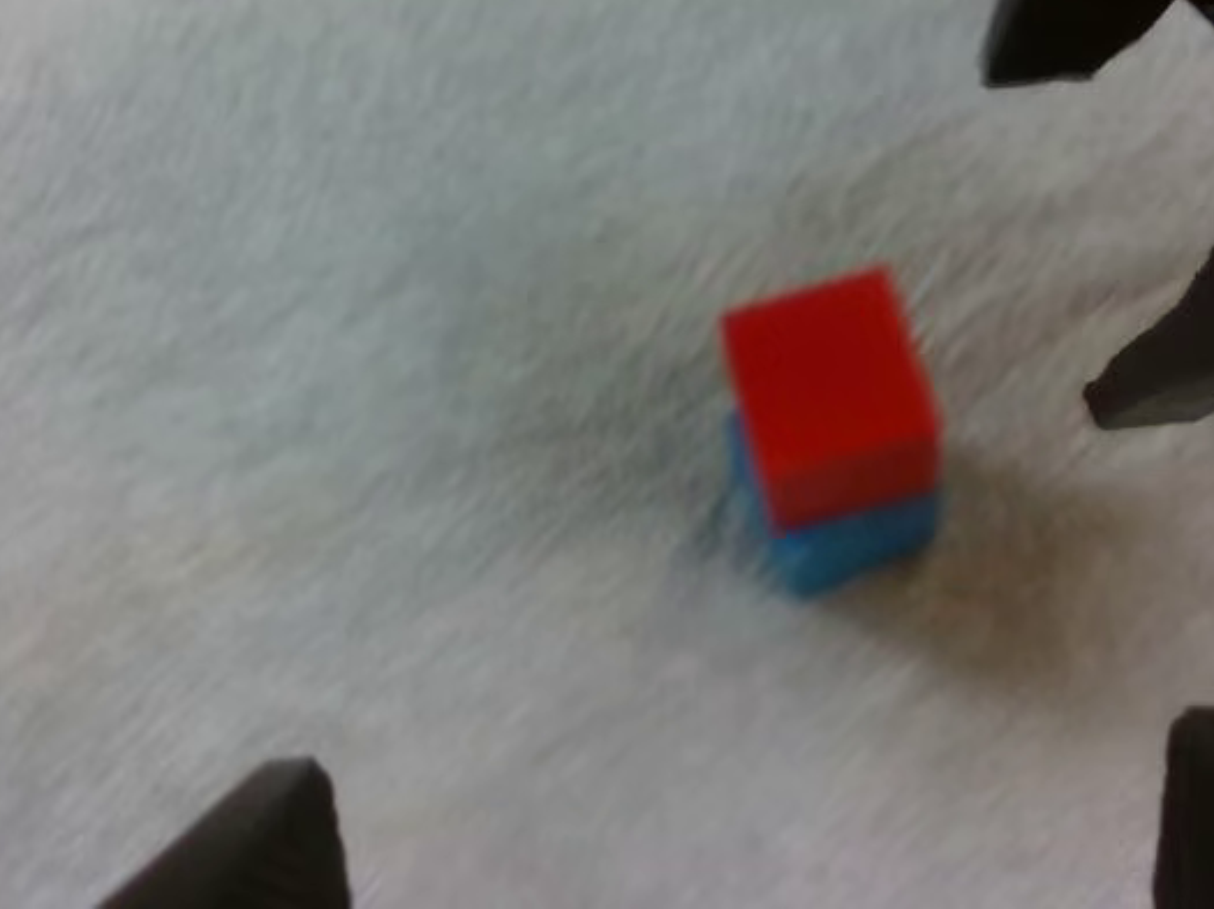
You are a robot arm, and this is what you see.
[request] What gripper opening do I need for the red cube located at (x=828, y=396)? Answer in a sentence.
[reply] Edge to edge, the red cube located at (x=828, y=396) spans 0.042 m.
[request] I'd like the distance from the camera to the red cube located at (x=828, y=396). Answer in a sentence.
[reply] In this image, the depth of the red cube located at (x=828, y=396) is roughly 0.313 m.
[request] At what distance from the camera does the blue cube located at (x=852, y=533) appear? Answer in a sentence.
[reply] Along the camera's viewing axis, the blue cube located at (x=852, y=533) is 0.336 m out.
